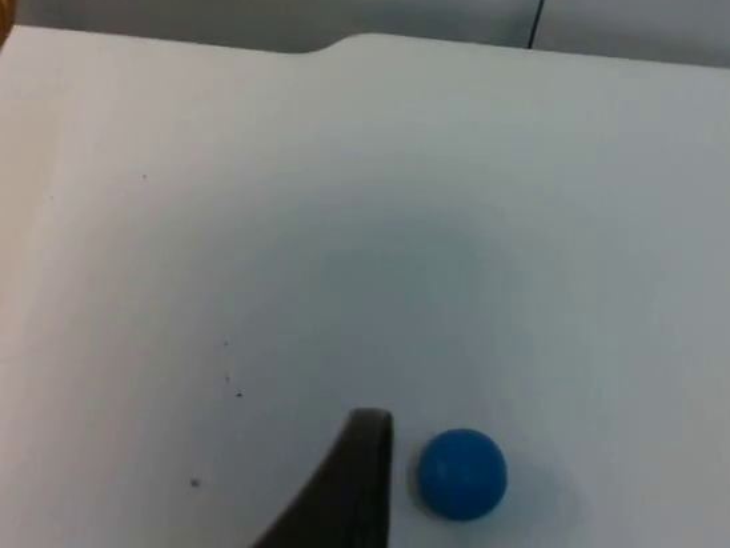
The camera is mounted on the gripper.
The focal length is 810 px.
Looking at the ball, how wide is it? Measured across, the ball comes to 44 mm.
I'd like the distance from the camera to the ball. The distance between the camera and the ball comes out to 382 mm.
